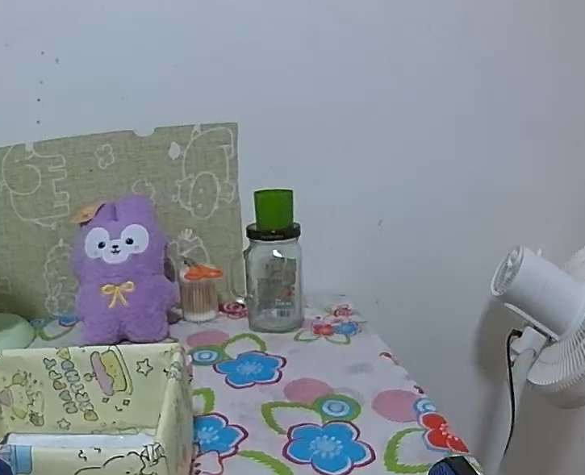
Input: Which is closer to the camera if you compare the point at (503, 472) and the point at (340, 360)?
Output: The point at (340, 360), by the look of it.
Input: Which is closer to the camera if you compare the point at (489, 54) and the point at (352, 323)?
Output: The point at (352, 323), by the look of it.
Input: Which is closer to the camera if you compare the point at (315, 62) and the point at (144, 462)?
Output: The point at (144, 462), by the look of it.
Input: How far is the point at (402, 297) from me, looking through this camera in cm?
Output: The camera is 85.1 centimeters from the point at (402, 297).
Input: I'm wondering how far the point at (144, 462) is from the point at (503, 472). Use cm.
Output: Estimated: 105.1 centimeters.
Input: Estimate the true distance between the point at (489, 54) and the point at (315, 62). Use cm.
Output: Best guess: 32.4 centimeters.
